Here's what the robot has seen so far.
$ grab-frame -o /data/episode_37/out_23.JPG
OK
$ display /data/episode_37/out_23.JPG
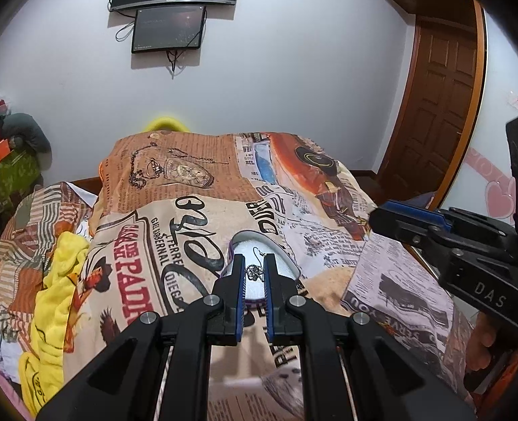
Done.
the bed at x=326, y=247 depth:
31 centimeters
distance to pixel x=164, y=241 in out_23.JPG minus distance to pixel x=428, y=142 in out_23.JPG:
-107 centimeters
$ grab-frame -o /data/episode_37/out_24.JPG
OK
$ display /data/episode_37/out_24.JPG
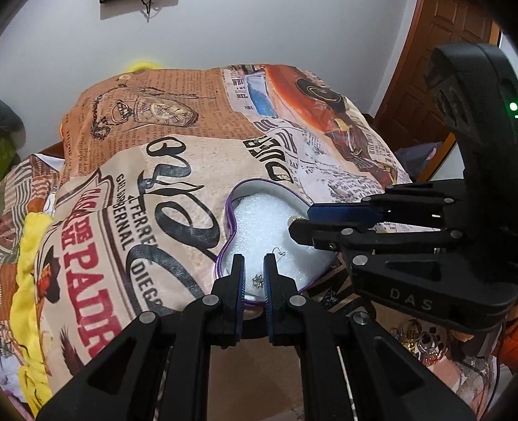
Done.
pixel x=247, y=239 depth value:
16 centimeters
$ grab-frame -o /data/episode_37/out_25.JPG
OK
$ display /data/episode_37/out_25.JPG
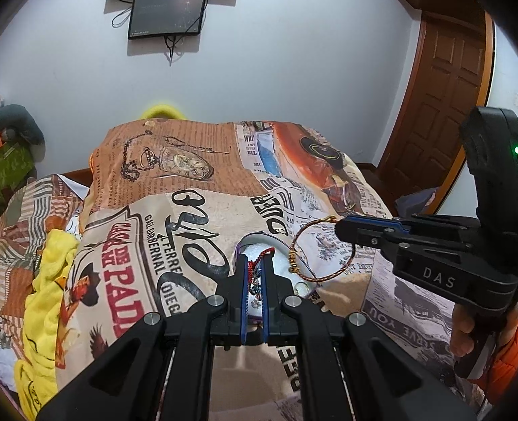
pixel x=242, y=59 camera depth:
99 centimeters
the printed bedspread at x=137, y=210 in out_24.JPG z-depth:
16 centimeters
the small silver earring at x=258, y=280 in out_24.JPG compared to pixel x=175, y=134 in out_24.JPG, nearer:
the small silver earring at x=258, y=280 in out_24.JPG
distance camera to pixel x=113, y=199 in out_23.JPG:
36 centimeters
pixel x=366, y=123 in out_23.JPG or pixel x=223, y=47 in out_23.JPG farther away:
pixel x=366, y=123 in out_23.JPG
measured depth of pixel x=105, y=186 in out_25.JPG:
33 centimeters
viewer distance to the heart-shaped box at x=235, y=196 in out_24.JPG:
17 centimeters
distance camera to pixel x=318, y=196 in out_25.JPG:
47 centimeters
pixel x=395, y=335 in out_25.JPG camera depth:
17 centimeters
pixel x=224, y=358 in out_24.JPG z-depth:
12 centimeters
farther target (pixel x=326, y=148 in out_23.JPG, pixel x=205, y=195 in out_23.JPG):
pixel x=326, y=148 in out_23.JPG
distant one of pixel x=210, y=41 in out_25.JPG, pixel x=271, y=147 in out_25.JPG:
pixel x=210, y=41 in out_25.JPG
